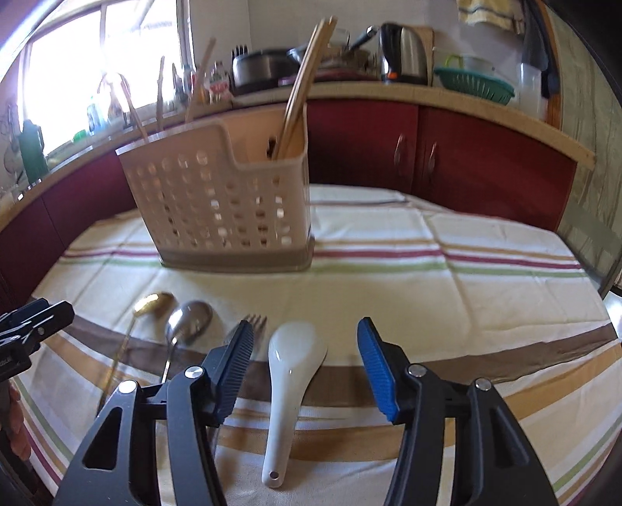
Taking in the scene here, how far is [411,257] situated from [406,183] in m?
0.357

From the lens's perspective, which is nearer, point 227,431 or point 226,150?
point 227,431

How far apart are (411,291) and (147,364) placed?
0.233 meters

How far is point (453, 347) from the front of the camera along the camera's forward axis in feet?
0.480

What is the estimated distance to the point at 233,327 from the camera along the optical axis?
0.589 ft

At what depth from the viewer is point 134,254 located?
275mm

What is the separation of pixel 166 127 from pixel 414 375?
888 mm

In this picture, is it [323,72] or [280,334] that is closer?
[280,334]

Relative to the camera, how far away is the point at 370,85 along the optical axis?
406mm

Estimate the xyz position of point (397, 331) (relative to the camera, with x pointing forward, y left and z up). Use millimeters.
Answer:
(166, -71, -49)

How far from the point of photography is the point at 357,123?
49.7 cm

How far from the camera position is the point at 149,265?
0.252 meters

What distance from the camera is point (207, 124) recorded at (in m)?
0.136

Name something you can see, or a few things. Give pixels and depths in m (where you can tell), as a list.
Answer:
- kettle (404,55)
- white ceramic soup spoon (292,374): 0.131 m

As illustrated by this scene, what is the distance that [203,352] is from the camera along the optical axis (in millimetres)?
162

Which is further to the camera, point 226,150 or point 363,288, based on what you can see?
point 363,288

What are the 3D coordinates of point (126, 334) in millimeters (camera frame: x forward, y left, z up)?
(174, 169, -65)

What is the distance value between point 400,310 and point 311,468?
0.135 metres
